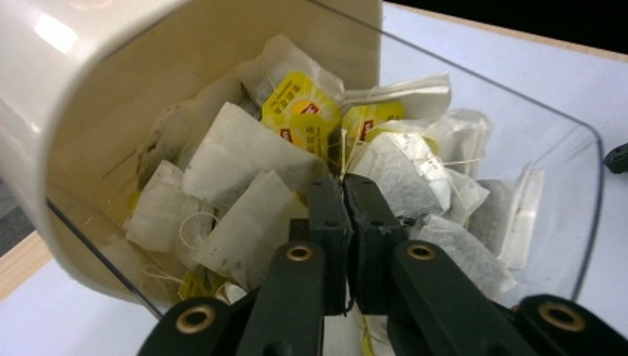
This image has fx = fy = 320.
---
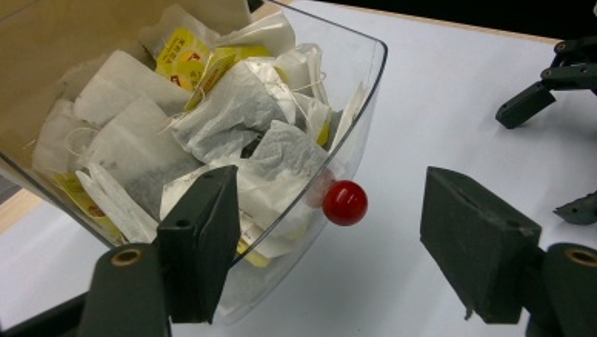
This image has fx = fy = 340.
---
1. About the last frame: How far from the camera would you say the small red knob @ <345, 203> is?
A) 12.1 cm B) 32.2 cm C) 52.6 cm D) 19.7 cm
A
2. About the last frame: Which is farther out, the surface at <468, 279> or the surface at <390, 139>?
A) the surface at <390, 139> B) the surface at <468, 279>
A
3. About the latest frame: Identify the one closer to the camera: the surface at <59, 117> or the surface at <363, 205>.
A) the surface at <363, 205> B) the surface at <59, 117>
A
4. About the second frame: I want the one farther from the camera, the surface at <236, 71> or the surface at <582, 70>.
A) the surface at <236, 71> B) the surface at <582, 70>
B
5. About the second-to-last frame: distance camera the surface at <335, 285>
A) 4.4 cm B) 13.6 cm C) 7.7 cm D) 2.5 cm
C
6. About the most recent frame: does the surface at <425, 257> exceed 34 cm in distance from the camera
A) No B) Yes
A
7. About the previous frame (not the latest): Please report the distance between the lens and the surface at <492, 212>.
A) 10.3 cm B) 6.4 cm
A
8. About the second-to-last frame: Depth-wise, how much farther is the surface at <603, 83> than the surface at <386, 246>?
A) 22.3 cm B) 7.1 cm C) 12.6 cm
A
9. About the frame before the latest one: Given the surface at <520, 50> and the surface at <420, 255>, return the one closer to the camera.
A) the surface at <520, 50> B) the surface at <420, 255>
B
